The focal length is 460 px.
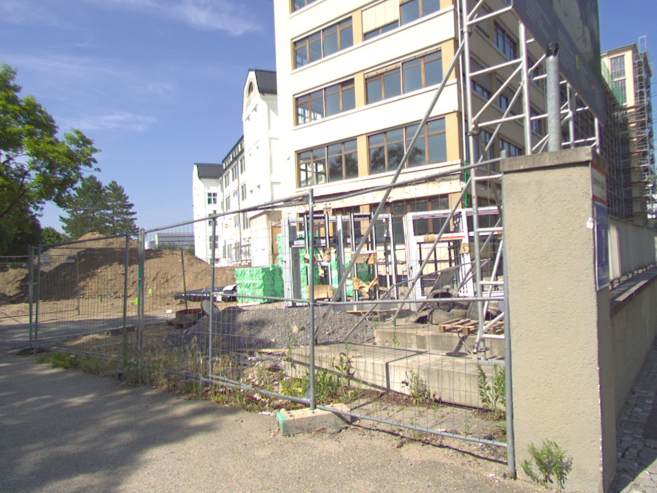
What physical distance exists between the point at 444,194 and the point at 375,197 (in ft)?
14.0

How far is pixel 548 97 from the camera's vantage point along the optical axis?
282cm

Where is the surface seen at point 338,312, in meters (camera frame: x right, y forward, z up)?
(0.20, 9.27, -1.28)

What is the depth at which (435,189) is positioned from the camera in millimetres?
25051

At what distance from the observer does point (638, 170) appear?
65.7 meters

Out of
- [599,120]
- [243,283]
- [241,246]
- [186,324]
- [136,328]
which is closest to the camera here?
[599,120]

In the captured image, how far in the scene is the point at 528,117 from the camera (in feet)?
13.4

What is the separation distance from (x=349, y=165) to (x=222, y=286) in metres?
19.2

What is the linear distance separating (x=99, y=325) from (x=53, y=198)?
1479 cm

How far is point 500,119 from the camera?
4.31 metres

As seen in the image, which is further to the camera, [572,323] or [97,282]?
[97,282]

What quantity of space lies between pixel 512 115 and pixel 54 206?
23.2 metres

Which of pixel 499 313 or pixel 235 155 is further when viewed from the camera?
pixel 235 155

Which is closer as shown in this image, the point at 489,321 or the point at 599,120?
the point at 489,321

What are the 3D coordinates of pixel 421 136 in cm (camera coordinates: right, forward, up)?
(100, 493, 115)

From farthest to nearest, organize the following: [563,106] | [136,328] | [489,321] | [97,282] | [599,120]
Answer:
[97,282] → [136,328] → [599,120] → [489,321] → [563,106]

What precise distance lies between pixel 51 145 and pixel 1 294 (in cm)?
891

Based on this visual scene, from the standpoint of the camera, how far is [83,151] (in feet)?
81.3

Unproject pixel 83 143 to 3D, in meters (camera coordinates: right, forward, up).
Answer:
(-13.45, 25.18, 5.50)

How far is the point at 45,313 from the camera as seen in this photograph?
653 inches

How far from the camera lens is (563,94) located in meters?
2.86

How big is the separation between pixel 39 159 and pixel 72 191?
2.02 metres

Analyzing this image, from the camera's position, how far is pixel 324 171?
118ft
